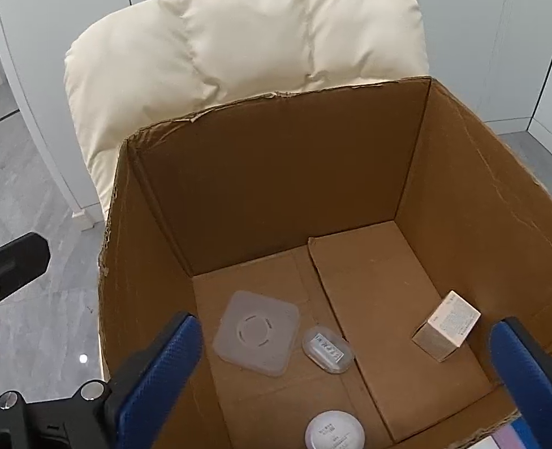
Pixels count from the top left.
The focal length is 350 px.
What is the depth value of the point at [409, 235]? Use a full sentence.

Relative to the camera, the point at [409, 235] sits at a depth of 0.42 m.

How far off is the square translucent lid at pixel [258, 332] from whoever took this picture? Use a full sentence.

In this image, the depth of the square translucent lid at pixel [258, 332] is roughly 0.34 m.

camera to the cream padded chair at pixel [252, 31] distance pls
Use a full sentence.

The cream padded chair at pixel [252, 31] appears at a camera distance of 0.41 m.

Compared with the point at [370, 354], is the round white jar at pixel [334, 437] closer to the camera? Return a boolean.

true

What distance separates the label at pixel [328, 349] from the camera? Use a full sentence.

The label at pixel [328, 349] appears at a camera distance of 0.33 m.

I'd like to know the distance between the square translucent lid at pixel [258, 332] and the point at [350, 295]. Use a full sentence.

The Euclidean distance from the square translucent lid at pixel [258, 332] to the point at [350, 295] measures 0.12 m.

Range to the small beige carton at pixel [447, 325]? Use a full sentence.

The small beige carton at pixel [447, 325] has a depth from the camera of 0.30 m.

